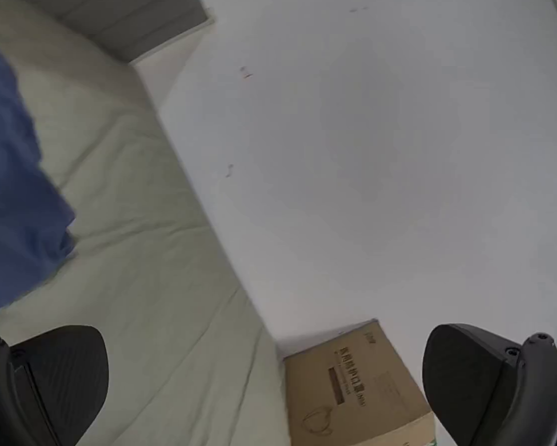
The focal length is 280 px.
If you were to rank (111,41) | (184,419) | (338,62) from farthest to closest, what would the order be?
(338,62) → (111,41) → (184,419)

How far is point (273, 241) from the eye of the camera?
3.844 ft

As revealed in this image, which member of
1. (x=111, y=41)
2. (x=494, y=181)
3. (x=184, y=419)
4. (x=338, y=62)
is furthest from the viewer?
(x=494, y=181)

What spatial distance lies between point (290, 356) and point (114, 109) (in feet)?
4.176

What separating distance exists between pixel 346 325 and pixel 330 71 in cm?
113.3

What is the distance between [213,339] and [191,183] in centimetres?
61.6

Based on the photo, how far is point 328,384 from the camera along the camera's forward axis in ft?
3.451

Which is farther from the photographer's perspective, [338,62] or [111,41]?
[338,62]

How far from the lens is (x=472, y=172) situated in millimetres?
1136

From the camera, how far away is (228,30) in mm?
944

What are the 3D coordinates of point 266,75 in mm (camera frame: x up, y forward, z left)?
(568, 1003, 44)

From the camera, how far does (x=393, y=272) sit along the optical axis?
48.75 inches

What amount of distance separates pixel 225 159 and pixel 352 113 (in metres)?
0.538

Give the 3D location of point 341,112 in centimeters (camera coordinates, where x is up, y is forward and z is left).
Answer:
(43.2, 105.4, -25.3)

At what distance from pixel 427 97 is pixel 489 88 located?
0.401 meters

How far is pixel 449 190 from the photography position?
1152mm

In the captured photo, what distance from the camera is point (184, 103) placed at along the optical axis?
1.008 meters

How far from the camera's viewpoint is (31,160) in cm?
28.3

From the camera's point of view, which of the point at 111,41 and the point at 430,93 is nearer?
the point at 111,41

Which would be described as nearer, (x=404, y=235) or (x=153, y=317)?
(x=153, y=317)

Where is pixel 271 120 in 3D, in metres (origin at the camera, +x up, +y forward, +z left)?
(0.393, 1.048, 0.026)

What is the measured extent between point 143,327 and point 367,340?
42.19 inches

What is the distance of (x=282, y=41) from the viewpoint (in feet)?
3.179
